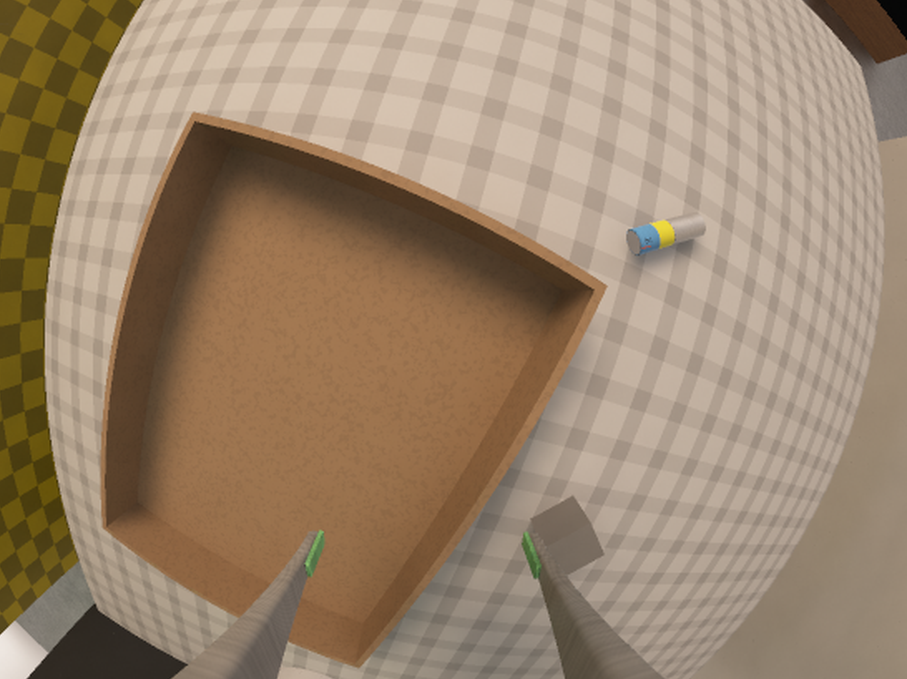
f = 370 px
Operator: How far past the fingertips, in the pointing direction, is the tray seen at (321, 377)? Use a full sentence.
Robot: Depth-wise, along the approach, the tray seen at (321, 377) lies in front of the fingers by 71 mm.
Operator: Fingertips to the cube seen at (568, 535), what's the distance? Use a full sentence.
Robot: The cube seen at (568, 535) is located 95 mm from the end effector's fingertips.
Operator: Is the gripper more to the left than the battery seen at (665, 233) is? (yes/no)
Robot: yes
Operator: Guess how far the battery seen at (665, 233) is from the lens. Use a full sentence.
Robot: The estimated depth of the battery seen at (665, 233) from the camera is 150 mm.
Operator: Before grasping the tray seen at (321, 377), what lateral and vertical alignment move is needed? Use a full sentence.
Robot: Getting the TCP in line with the tray seen at (321, 377) takes 53 mm left and 45 mm up.
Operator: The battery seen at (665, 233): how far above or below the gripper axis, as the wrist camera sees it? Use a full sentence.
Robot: On the wrist cam picture, the battery seen at (665, 233) is away from where the fingers aim, vertically, by 124 mm up.
